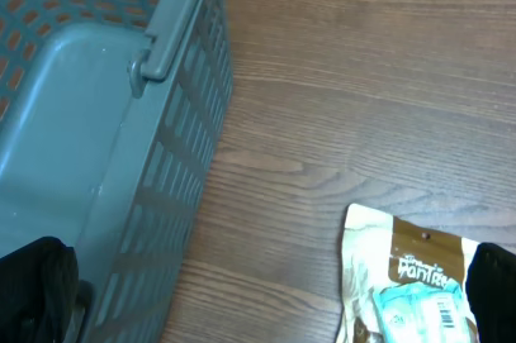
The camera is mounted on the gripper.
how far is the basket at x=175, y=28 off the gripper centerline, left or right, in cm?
3.7 centimeters to the left, roughly.
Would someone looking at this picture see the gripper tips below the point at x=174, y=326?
No.
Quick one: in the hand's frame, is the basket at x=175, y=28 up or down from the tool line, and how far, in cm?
Move 3.0 centimeters up.
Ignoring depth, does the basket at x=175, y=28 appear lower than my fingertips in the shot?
No.
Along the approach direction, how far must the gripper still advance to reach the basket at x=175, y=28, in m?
0.100 meters more.
